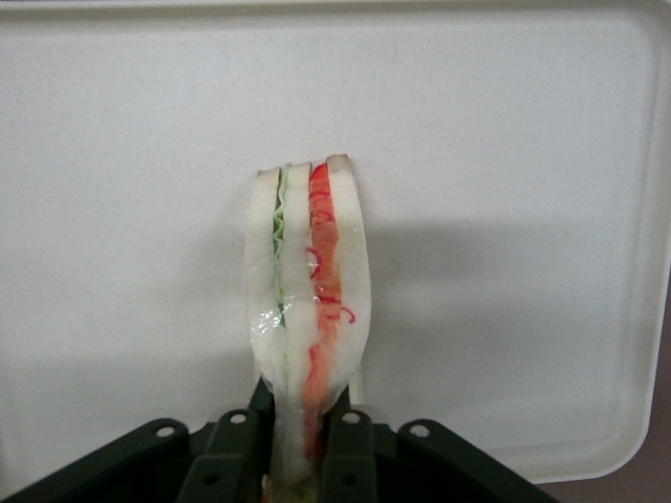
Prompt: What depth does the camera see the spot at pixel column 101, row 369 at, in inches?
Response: around 8.7 in

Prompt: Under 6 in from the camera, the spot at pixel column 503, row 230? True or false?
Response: false

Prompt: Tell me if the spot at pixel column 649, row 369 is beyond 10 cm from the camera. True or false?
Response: true

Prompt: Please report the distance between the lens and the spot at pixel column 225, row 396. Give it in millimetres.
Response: around 228 mm

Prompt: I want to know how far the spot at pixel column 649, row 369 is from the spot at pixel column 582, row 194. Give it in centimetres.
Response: around 11.6 cm

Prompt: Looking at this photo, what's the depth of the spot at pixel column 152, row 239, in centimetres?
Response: around 20.7 cm

